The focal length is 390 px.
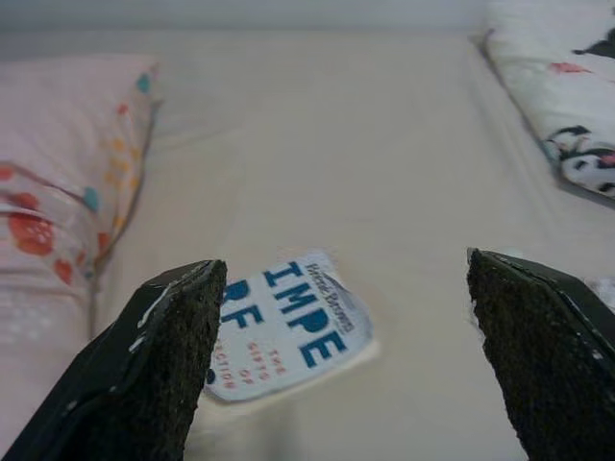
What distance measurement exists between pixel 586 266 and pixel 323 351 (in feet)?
1.073

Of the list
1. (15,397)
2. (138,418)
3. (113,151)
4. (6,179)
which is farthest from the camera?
(113,151)

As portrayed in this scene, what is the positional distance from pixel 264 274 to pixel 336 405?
0.158m

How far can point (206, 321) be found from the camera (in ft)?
0.306

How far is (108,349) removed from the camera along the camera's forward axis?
63 mm

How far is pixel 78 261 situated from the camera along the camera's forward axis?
368mm

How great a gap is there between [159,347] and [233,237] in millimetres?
423

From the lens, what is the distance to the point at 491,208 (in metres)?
0.517

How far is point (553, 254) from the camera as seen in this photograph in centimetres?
46.6

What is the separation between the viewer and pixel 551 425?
70mm

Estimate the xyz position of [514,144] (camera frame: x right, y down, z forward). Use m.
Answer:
(0.312, -0.139, 0.605)

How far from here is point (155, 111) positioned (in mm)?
670

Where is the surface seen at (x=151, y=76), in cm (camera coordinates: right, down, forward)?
(-24.0, -23.6, 58.3)

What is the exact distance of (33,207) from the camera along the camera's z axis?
1.109ft

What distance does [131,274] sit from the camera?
0.452 m

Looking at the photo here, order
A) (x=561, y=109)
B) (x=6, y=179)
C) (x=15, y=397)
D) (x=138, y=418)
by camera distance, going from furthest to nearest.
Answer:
(x=561, y=109) > (x=6, y=179) > (x=15, y=397) > (x=138, y=418)

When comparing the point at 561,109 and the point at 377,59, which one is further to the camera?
the point at 377,59

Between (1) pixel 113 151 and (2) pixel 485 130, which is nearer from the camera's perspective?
(1) pixel 113 151

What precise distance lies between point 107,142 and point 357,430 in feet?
1.351

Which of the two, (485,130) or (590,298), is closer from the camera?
(590,298)

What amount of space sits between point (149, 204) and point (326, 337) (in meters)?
0.303

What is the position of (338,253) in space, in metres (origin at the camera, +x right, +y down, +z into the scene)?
(0.031, 0.023, 0.468)

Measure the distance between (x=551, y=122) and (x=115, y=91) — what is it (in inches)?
24.34
